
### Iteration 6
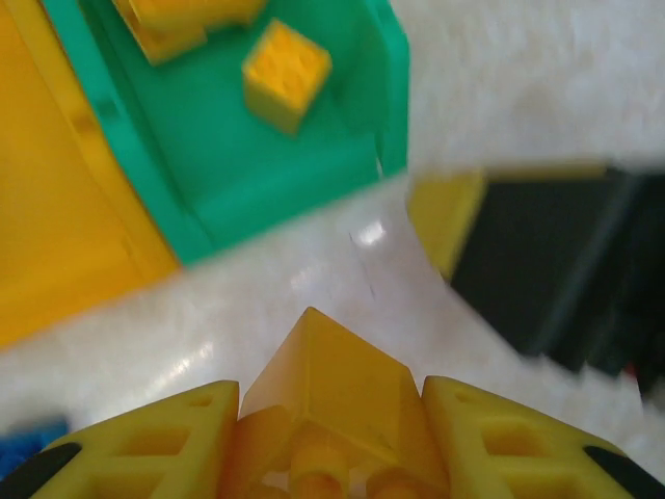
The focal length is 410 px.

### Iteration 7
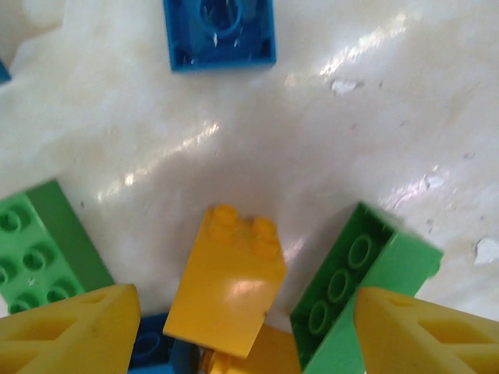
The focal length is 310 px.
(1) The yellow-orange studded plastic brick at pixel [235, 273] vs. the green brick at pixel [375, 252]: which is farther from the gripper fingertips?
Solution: the green brick
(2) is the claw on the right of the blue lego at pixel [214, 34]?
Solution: yep
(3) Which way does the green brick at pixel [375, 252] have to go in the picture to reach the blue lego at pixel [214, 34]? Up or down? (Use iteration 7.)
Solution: up
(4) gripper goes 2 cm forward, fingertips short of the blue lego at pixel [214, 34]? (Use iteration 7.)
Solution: yep
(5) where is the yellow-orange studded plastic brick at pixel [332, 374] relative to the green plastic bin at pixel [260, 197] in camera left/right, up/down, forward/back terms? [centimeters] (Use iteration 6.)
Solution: right by 3.1 cm, then down by 4.8 cm, then back by 10.5 cm
